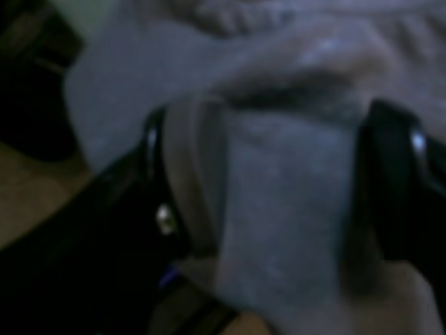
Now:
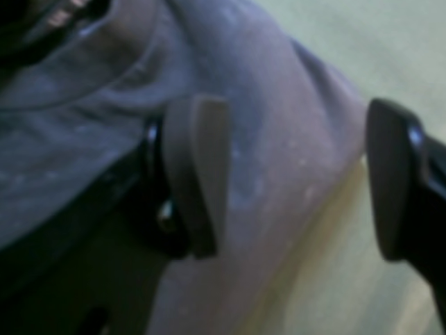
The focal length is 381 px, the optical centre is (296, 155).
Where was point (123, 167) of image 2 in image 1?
on the gripper
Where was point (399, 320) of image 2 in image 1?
out of view
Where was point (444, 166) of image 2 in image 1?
on the gripper
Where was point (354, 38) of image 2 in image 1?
out of view
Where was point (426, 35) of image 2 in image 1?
out of view
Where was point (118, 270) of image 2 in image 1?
on the gripper
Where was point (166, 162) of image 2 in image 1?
on the gripper
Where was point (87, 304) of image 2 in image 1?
on the gripper
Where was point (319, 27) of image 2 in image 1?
out of view
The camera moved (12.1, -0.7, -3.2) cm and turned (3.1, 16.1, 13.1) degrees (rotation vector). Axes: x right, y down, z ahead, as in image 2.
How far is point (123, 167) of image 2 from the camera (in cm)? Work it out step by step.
Same point in image 1: it moves with the camera, so can't triangulate
Estimated depth ≈ 8.5 cm
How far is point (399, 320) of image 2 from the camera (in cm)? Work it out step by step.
Same point in image 1: out of view, so can't triangulate
Estimated depth ≈ 21.7 cm
